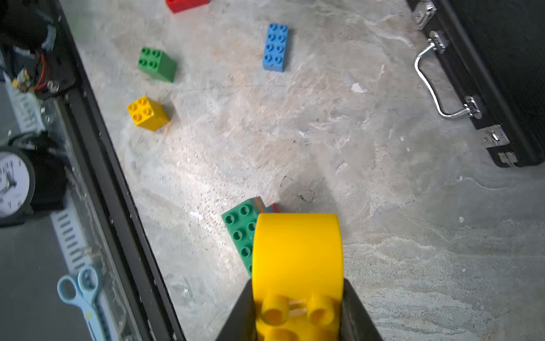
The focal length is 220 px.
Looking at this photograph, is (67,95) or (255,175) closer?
(255,175)

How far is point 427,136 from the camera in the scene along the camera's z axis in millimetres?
325

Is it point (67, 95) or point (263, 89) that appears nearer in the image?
point (263, 89)

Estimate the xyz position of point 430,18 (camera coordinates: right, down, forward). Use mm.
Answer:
(232, -208, 301)

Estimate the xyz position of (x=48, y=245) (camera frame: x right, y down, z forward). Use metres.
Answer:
(-0.348, 0.109, 0.385)

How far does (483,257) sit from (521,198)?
10.3 cm

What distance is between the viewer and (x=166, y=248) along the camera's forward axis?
0.37 m

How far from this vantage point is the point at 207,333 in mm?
351

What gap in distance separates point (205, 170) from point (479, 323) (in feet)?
1.53

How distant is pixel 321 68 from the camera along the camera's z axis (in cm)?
35.2

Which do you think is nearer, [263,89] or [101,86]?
[263,89]

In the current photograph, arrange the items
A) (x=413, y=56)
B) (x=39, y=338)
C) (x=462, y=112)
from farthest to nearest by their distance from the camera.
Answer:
(x=39, y=338), (x=413, y=56), (x=462, y=112)

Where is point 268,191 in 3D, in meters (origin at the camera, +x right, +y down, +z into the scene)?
(-0.004, 0.030, 0.352)

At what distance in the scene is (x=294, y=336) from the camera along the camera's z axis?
0.265 ft

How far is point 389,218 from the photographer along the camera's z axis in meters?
0.33

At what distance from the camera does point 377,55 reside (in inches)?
13.46

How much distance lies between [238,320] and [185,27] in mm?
432

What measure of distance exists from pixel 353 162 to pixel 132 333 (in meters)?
0.41

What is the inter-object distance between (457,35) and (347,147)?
0.20 meters

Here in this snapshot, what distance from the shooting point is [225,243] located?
355 millimetres

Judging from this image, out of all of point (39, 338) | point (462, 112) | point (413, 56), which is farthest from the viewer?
point (39, 338)

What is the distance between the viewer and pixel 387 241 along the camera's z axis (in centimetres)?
32.5

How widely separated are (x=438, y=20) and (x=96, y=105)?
0.54 m
